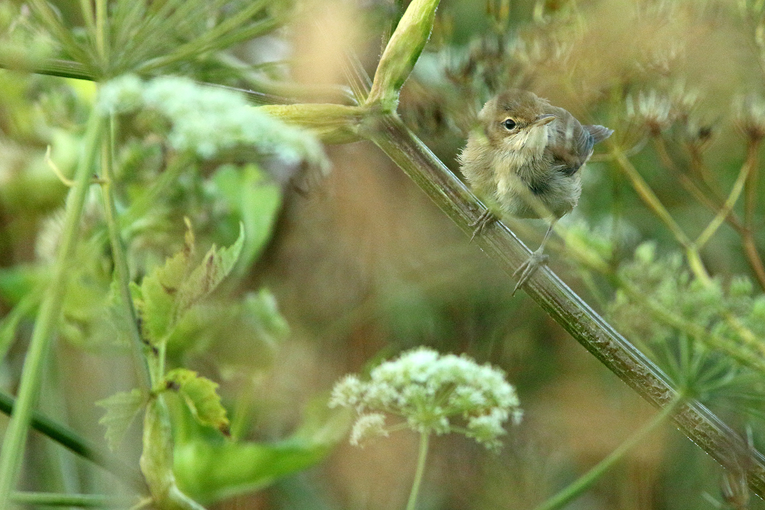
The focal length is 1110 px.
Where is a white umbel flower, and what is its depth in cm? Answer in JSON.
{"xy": [431, 396], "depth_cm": 36.2}
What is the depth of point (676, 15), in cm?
47.7
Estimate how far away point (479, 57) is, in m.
0.428
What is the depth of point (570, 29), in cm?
46.9
